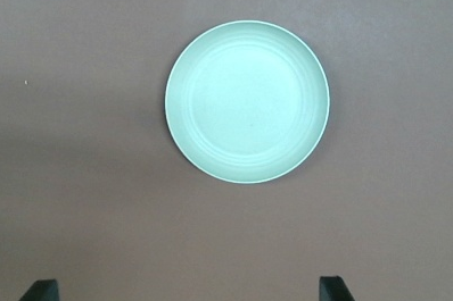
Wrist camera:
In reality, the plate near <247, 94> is 22.3 centimeters wide.
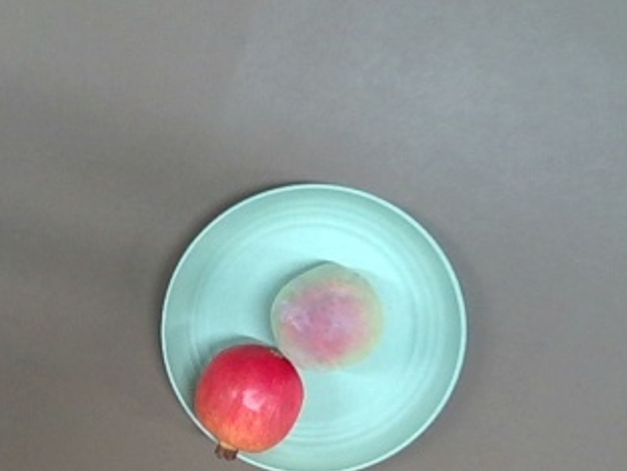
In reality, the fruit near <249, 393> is 7.8 centimeters wide.
